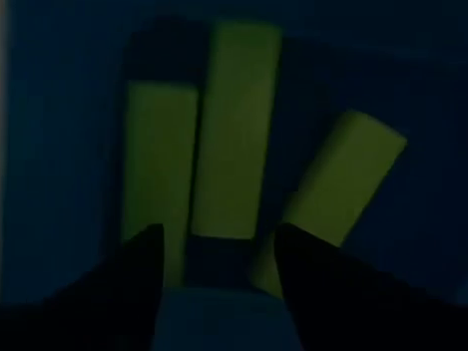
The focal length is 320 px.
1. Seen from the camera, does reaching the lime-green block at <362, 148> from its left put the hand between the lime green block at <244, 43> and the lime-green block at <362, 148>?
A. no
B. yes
B.
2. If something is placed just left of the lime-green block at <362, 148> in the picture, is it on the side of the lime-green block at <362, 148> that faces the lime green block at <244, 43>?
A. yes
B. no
A.
